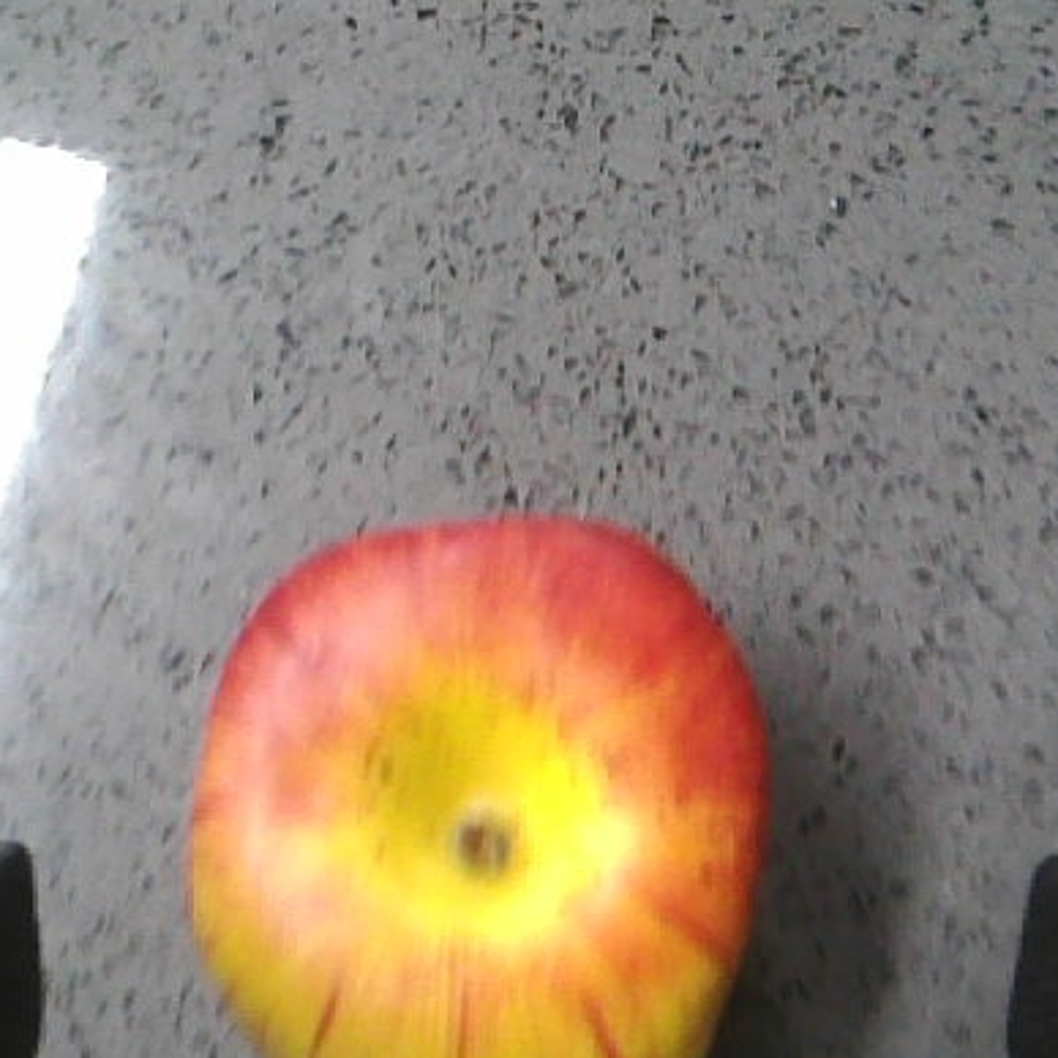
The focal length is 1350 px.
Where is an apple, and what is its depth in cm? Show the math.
Location: (478, 822)
Edge pixels: (195, 806), (765, 830)
Size in pixels = √((765 − 195)² + (830 − 806)²) = 571 px
Physical size ≈ 6.2 cm
Depth = focal length × physical size / size in pixels = 1350 × 6.2 / 571 = 14.7 cm
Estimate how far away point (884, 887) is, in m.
0.204
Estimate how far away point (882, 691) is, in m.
0.207
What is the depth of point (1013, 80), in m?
0.221
